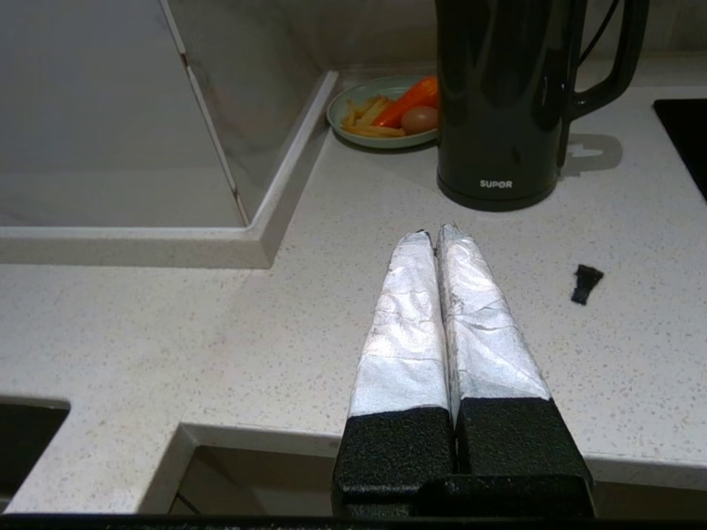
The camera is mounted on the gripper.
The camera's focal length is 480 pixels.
1. Check which of pixel [658, 149] and the counter at [141, 324] is farther from the camera.
pixel [658, 149]
2. depth from camera for the electric kettle at [504, 104]
In centimeters, please. Number only.
44.5
3. Where along the depth axis is pixel [300, 371], counting from the camera in centimeters? Number only.
40.8
